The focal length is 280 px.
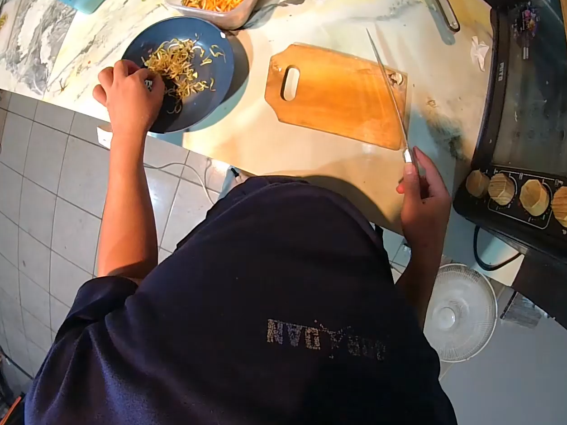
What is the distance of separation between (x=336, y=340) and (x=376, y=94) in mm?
379

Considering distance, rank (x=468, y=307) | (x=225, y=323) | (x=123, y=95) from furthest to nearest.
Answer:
(x=468, y=307)
(x=123, y=95)
(x=225, y=323)

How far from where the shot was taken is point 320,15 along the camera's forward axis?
0.391 meters

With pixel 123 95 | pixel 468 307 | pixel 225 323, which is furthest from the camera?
pixel 468 307

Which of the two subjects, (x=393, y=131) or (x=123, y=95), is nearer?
(x=123, y=95)

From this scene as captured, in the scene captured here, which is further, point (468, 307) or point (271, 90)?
point (468, 307)

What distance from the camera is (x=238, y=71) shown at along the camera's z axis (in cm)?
41.0

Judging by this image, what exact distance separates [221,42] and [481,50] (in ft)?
1.674

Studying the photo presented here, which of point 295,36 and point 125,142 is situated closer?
point 125,142

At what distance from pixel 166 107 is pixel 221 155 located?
4.86 inches

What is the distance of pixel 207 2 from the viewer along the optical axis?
1.123ft

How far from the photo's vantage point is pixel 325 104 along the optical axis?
41.1cm

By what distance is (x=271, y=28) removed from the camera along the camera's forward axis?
15.50 inches

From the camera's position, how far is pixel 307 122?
0.418m

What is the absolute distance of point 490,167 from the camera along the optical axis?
37.6cm

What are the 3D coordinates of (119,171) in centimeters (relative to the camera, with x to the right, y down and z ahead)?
(-21.9, -5.5, 32.7)

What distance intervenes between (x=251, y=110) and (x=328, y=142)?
135 millimetres

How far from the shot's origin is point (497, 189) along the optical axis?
0.321 meters

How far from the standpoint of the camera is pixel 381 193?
0.455 m

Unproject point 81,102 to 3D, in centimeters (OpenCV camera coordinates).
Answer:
(-38.4, -21.6, 40.4)

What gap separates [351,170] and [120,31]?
50.3cm

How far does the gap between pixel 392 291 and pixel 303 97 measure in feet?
1.005

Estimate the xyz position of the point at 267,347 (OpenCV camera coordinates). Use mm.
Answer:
(-8, 84, 159)
